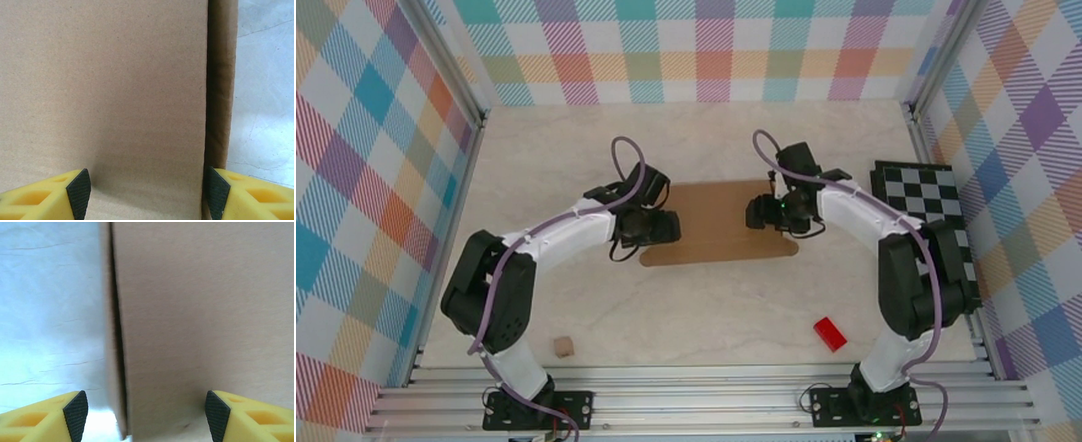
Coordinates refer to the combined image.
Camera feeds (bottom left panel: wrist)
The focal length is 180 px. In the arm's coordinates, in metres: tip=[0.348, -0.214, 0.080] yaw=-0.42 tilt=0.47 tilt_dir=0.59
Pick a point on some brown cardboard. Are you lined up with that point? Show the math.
Brown cardboard: pixel (202, 314)
Spot straight below the gripper: (137, 387)
Offset right in the image ≈ 0.043 m
Offset up in the image ≈ 0.046 m
Image right, in the arm's axes = (cos(yaw), sin(yaw)) = (cos(-0.42), sin(-0.42)) = (0.913, -0.408)
Image up, in the arm's axes = (-sin(yaw), cos(yaw)) = (0.408, 0.913)
Move = offset right × image right + offset up × image up = 0.043 × (0.913, -0.408) + 0.046 × (0.408, 0.913) = (0.058, 0.024) m
Target = tip + move = (0.348, -0.214) + (0.058, 0.024) = (0.406, -0.190) m
Length of the move = √(0.058² + 0.024²) = 0.063 m
Lined up (within 0.02 m)? 0.063 ≥ 0.02, so no
